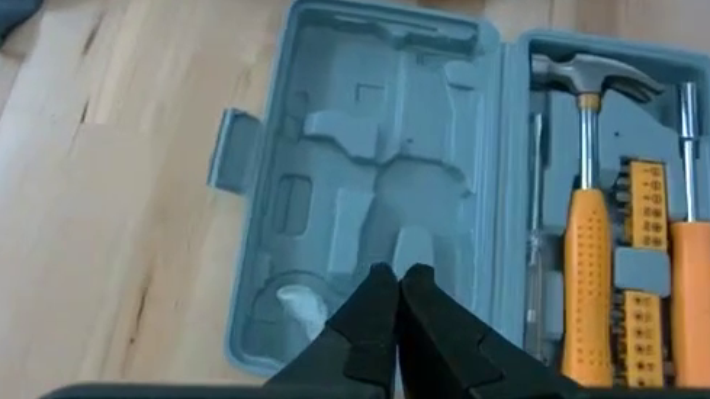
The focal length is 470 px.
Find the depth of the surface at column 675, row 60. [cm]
Roughly 26.7 cm.

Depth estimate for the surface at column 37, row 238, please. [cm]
Roughly 24.6 cm.

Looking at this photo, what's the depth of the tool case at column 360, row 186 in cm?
Roughly 25.1 cm.

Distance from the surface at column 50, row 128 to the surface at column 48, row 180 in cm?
Roughly 3.1 cm.

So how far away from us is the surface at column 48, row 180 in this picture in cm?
Roughly 25.4 cm.

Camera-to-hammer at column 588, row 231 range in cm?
Roughly 24.1 cm.

